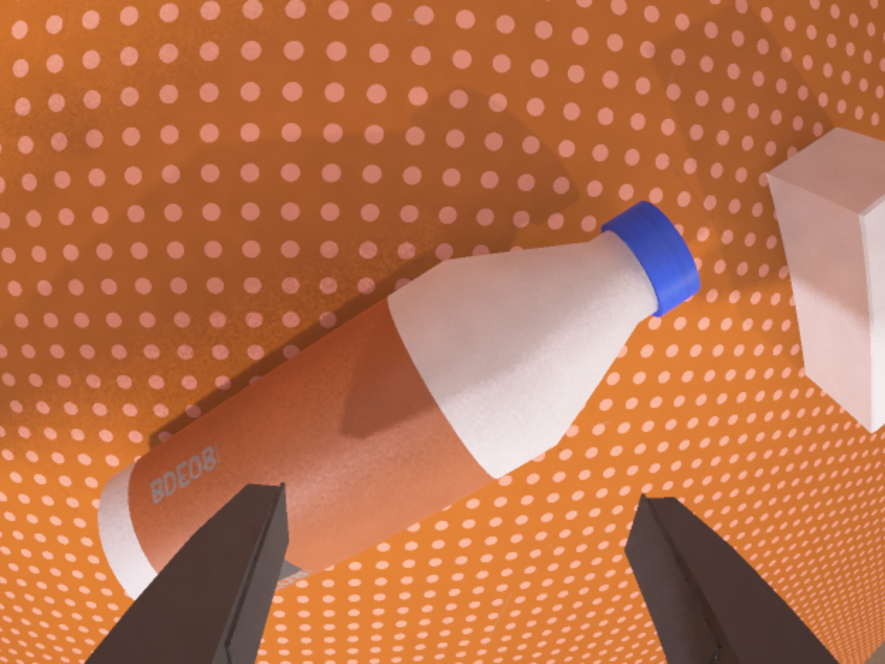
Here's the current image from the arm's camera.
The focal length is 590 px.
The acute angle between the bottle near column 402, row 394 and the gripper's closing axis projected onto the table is 34 degrees.
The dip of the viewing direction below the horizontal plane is 61 degrees.
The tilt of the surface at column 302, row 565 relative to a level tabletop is 19 degrees.
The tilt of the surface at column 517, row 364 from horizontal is 33 degrees.
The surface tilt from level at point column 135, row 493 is 71 degrees.
